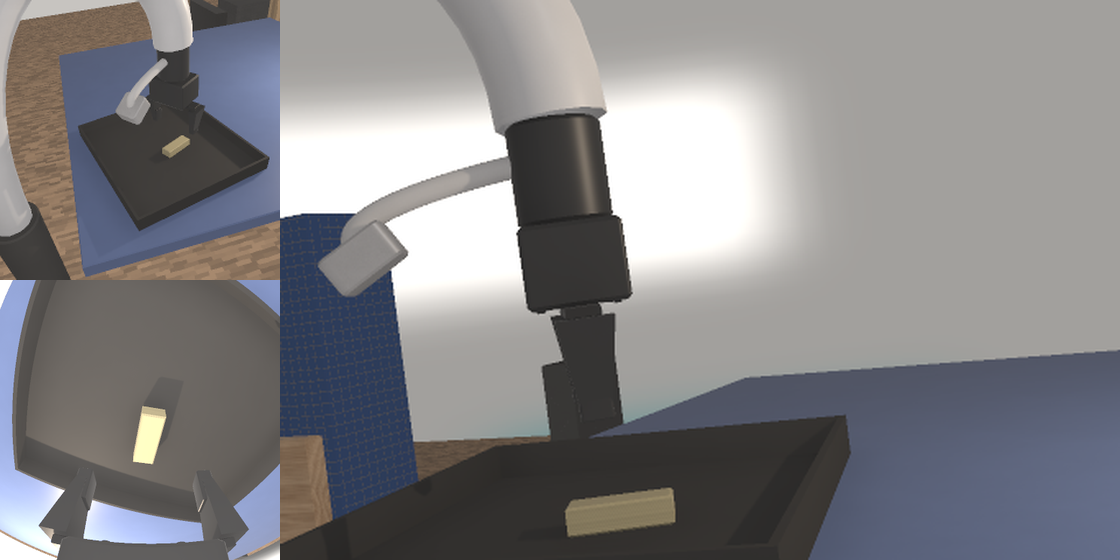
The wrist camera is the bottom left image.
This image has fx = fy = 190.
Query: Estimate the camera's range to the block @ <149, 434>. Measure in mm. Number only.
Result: 179
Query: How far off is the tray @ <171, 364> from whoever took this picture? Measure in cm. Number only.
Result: 15.8
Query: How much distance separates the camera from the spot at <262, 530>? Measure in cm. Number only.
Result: 38.6
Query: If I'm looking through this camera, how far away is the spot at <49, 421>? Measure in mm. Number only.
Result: 194
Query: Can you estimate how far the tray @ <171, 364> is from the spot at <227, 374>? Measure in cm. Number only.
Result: 5.6
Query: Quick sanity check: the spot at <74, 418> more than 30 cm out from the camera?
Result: No
